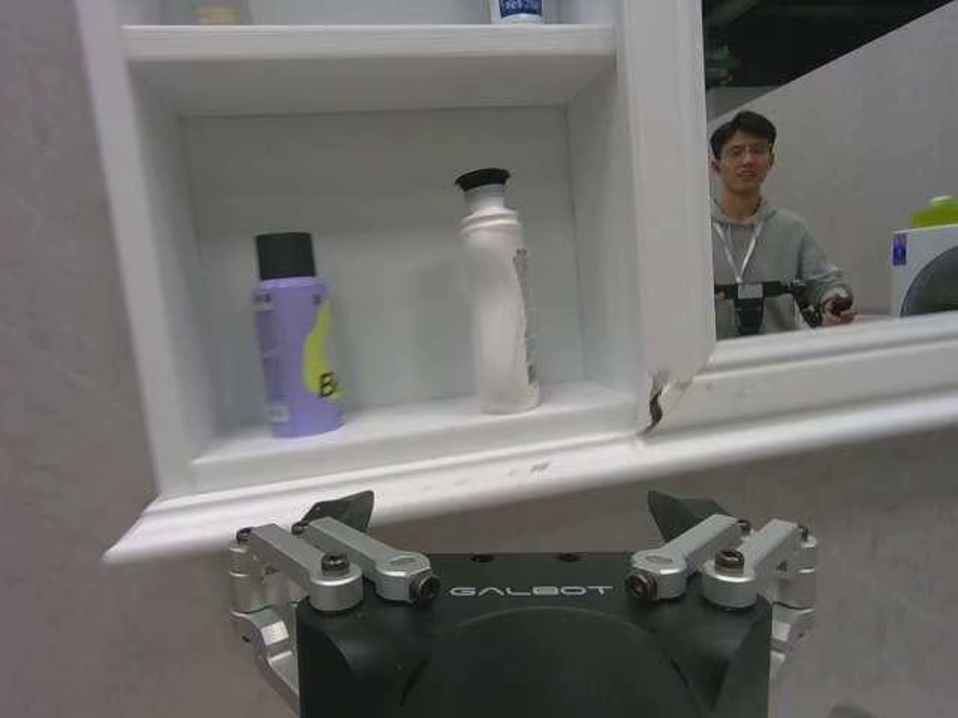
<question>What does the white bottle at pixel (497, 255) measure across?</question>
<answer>I'd put it at 34 millimeters.</answer>
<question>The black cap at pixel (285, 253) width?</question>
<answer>The black cap at pixel (285, 253): about 31 millimeters.</answer>
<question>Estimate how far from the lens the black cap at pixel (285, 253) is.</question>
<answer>337 millimeters, roughly.</answer>
